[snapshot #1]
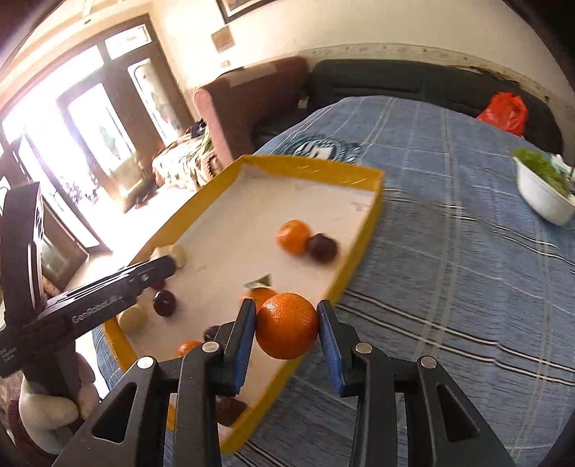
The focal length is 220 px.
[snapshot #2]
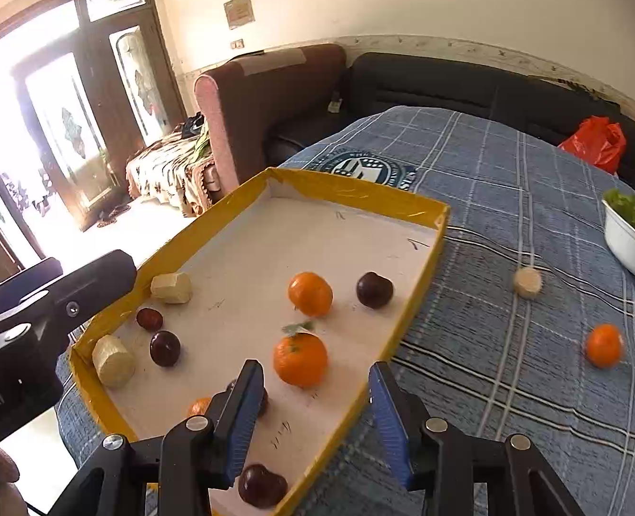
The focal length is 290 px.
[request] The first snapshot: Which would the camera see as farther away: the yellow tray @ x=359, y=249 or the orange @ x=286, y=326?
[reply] The yellow tray.
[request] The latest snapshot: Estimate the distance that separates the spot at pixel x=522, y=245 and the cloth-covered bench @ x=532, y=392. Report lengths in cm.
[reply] Approx. 16.8cm.
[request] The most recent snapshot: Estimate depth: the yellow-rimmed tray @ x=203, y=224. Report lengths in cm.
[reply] Approx. 30.4cm.
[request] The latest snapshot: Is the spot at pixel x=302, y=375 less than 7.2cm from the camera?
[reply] No.
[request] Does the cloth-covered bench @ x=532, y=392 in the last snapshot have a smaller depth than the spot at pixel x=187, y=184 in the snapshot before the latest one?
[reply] Yes.
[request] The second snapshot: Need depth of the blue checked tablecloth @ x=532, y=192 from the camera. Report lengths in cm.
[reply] Approx. 34.5cm.
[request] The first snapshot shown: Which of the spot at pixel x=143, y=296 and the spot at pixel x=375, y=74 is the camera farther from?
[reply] The spot at pixel x=375, y=74.
